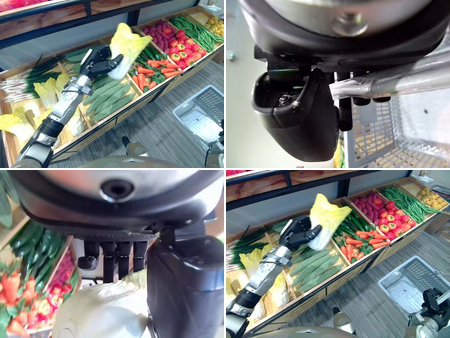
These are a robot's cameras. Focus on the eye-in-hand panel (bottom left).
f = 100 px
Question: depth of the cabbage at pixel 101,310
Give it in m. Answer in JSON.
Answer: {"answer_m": 0.078}

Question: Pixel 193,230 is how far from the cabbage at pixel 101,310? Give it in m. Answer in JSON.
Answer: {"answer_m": 0.075}

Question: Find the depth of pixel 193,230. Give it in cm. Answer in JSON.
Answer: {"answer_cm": 4.8}

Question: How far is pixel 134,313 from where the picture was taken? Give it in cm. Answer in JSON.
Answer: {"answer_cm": 8.2}

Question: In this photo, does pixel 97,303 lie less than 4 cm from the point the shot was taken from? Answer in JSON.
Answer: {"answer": false}

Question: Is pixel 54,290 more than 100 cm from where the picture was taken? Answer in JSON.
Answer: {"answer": false}

